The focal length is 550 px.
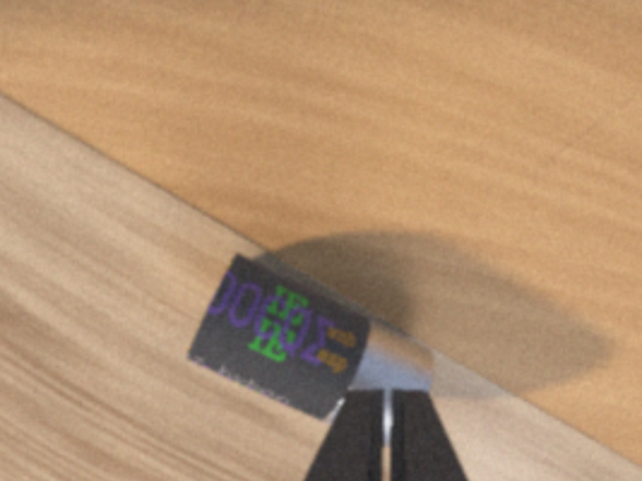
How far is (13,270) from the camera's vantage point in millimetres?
133

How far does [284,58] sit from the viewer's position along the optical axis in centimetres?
11.3

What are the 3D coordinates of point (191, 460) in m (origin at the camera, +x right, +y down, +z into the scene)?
(-0.040, 0.065, 0.151)

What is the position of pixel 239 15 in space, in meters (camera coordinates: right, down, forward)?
(-0.018, -0.048, 0.110)

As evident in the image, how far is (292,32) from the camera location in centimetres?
11.1

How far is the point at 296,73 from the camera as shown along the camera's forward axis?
4.48 inches

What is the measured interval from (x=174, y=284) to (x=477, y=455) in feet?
0.318

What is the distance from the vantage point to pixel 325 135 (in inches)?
4.64

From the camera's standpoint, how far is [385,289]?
12.9cm

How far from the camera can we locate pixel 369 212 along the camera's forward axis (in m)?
0.123

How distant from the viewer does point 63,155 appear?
122 mm
